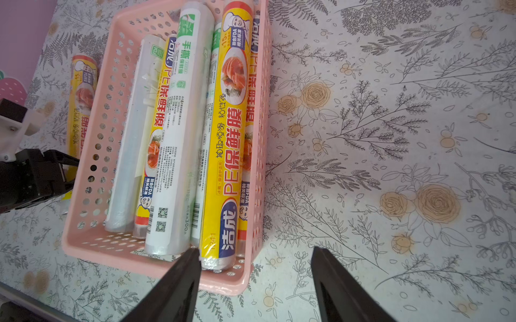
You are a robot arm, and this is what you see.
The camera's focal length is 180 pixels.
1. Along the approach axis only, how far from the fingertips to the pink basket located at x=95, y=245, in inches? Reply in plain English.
Looking down the gripper's axis, the fingertips are behind the pink basket located at x=95, y=245 by 4 inches.
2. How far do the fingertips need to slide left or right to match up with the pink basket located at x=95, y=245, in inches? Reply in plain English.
In the left-right direction, the pink basket located at x=95, y=245 is displaced from the claw by 8 inches to the left.
